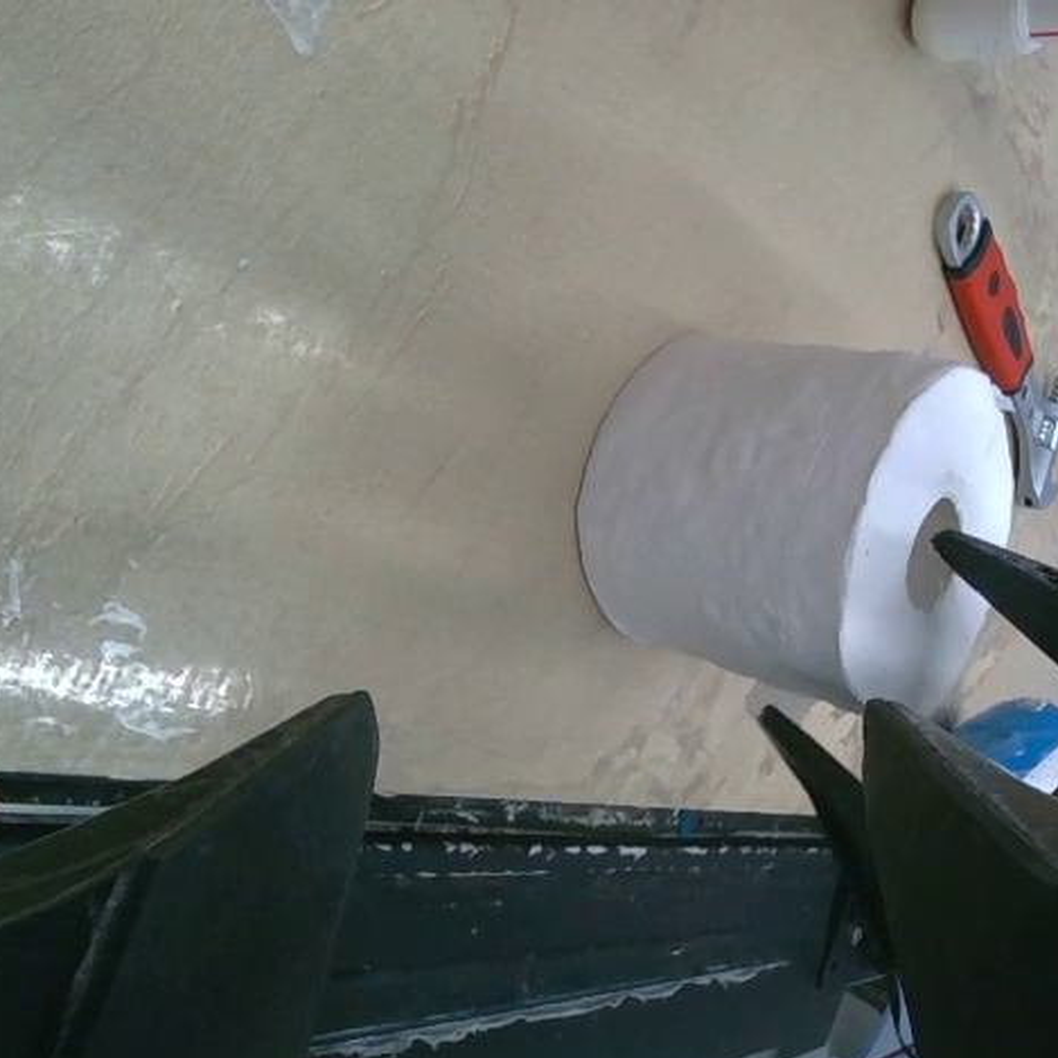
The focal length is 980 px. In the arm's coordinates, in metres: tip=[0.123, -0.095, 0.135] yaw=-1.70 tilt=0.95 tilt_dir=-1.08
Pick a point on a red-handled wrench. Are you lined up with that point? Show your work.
Red-handled wrench: at (980, 280)
Spot straight below the gripper: (215, 523)
Error right in the image ≈ 0.372 m
Error up in the image ≈ 0.036 m
Image right, in the arm's axes = (cos(yaw), sin(yaw)) = (cos(-1.70), sin(-1.70)) = (-0.129, -0.992)
Image up, in the arm's axes = (-sin(yaw), cos(yaw)) = (0.992, -0.129)
Move = error right * image right + error up * image up = 0.372 * (-0.129, -0.992) + 0.036 * (0.992, -0.129) = (-0.012, -0.374) m
New position = tip + move = (0.123, -0.095) + (-0.012, -0.374) = (0.111, -0.469) m
Distance to move = sqrt((-0.012)^2 + (-0.374)^2) = 0.374 m
Lined up (within 0.02 m)? 0.374 >= 0.02, so no
